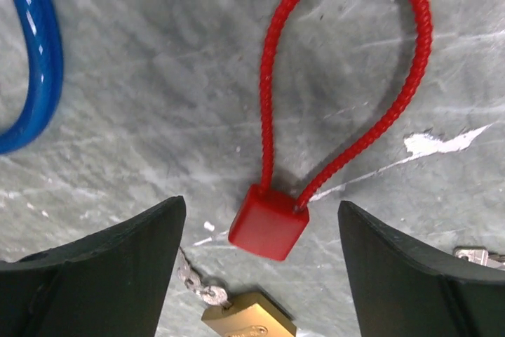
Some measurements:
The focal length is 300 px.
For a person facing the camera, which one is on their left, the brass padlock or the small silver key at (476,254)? The small silver key.
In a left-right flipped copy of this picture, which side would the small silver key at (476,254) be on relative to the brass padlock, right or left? Left.
